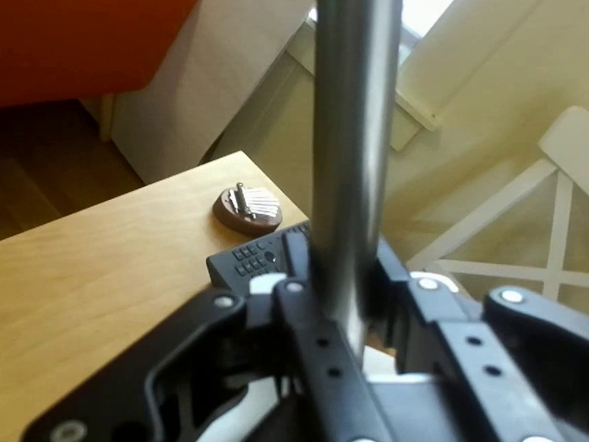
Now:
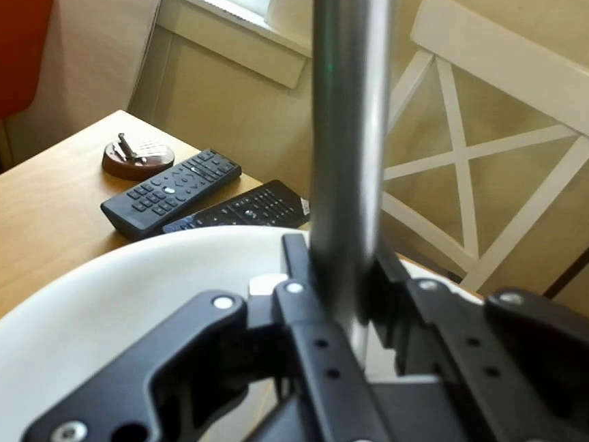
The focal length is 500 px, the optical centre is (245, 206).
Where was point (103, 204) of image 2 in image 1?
[208, 258]
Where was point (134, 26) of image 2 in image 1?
[264, 47]
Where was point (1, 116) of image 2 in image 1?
[115, 91]
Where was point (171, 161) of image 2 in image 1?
[278, 223]
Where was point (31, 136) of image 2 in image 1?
[134, 116]
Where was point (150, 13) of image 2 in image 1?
[284, 40]
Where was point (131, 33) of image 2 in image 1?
[259, 52]
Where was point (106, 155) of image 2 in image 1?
[219, 201]
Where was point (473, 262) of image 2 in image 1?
hidden
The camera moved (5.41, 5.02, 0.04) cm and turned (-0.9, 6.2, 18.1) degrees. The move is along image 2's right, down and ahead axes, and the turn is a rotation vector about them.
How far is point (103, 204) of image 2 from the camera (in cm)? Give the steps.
In image 1: (208, 258)
Lens distortion: small
With the camera's turn undone = (208, 258) rotated by (0.9, -6.2, -18.1) degrees = (171, 268)
Parallax in x = 171 - 103 = 68 px
Pixels from centre = 171 - 245 = -74 px
Depth = (focal length * move right - pixels from centre * move ahead) / parallax = (500 * 5.41 - (-74) * 0.04) / 68 = (2705 - (-2.96)) / 68 = 2707.96 / 68 = 39.8 cm
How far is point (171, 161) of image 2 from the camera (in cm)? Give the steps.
In image 1: (278, 223)
Lens distortion: small
With the camera's turn undone = (278, 223) rotated by (0.9, -6.2, -18.1) degrees = (227, 213)
Parallax in x = 227 - 171 = 56 px
Pixels from centre = 227 - 245 = -18 px
Depth = (focal length * move right - pixels from centre * move ahead) / parallax = (500 * 5.41 - (-18) * 0.04) / 56 = (2705 - (-0.72)) / 56 = 2705.72 / 56 = 48.3 cm
